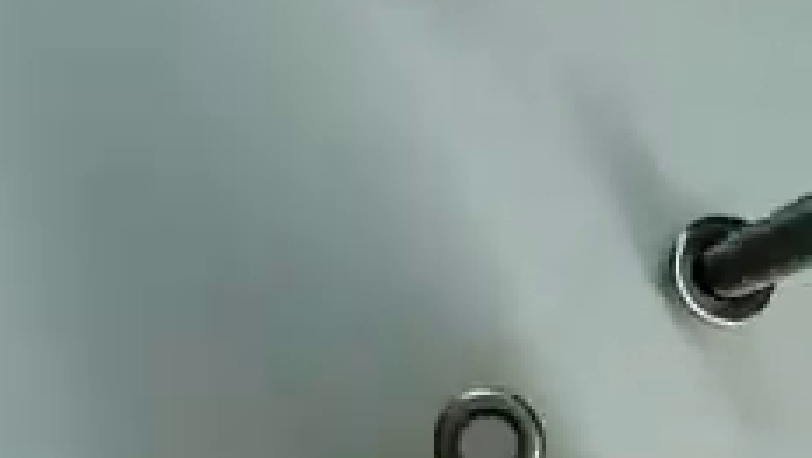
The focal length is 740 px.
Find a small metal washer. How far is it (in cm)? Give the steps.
Pixel: (477, 403)
Edge pixels: (435, 444), (544, 444)
Size in pixels = 544 − 435 = 109 px
True size ≈ 1.9 cm
Distance from the camera = focal length × true size / size in pixels = 740 × 1.9 / 109 = 12.9 cm
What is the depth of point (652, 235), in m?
0.134
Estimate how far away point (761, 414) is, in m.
0.128
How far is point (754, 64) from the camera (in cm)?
14.2
